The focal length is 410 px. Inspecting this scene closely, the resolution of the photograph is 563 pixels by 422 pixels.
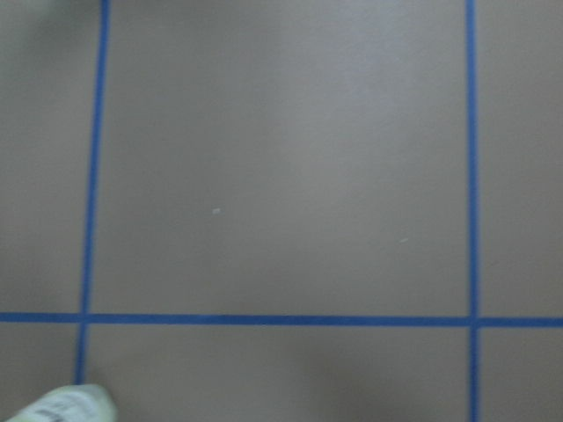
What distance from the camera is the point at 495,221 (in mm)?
414

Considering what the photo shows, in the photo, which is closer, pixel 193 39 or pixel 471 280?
pixel 471 280

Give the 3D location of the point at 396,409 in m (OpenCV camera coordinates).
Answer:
(0.113, 0.197, 0.400)

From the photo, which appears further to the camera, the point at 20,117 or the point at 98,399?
the point at 20,117

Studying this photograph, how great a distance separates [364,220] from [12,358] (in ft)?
1.275

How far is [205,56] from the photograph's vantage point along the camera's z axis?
43.9cm

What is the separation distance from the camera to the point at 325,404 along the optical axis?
40.2cm

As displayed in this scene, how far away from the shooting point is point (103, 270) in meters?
0.421

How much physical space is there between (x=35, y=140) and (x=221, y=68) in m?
0.215

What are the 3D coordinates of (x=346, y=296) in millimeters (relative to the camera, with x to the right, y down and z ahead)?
(65, 89, 412)

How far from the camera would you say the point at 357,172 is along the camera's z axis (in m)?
0.423

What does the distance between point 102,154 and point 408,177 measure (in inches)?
12.76

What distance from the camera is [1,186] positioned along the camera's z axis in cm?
43.3

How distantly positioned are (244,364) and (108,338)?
0.141 m

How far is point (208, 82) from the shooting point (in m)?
0.437

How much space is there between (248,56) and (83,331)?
336 millimetres

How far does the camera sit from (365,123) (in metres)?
0.427

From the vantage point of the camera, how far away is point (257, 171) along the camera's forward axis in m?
0.426

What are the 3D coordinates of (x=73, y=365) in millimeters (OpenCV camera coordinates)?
(-212, 159, 413)

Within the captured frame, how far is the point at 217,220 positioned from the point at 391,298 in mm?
194
